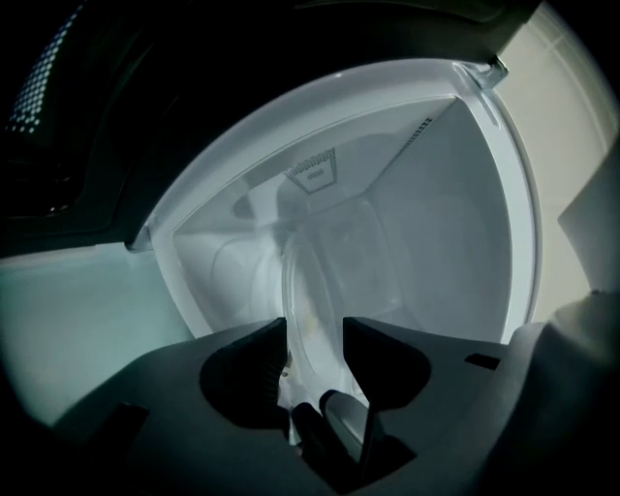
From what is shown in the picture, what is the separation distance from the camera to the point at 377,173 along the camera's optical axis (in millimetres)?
168

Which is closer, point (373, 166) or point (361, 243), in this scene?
point (373, 166)

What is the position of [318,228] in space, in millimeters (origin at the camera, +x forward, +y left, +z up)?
(318, -10, 41)

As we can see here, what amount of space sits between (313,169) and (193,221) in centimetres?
12.6

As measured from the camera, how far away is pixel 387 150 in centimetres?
10.2

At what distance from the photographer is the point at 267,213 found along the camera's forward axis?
0.576 feet

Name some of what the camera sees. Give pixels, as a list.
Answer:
- turntable plate (314, 281)

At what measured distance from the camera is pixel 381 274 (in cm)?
30.3

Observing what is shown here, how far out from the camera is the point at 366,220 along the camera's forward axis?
0.291 meters

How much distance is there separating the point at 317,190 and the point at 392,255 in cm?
19.8

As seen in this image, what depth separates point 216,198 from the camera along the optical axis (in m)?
0.064

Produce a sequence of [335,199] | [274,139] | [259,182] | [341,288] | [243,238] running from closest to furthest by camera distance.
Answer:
[274,139], [259,182], [243,238], [335,199], [341,288]

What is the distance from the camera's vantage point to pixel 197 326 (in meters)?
0.078

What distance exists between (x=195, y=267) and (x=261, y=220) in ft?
0.333

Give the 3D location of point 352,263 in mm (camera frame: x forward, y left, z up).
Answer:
(317, -85, -36)

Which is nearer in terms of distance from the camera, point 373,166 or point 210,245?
point 210,245

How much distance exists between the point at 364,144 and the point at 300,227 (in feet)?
0.769

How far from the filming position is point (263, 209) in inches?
6.33
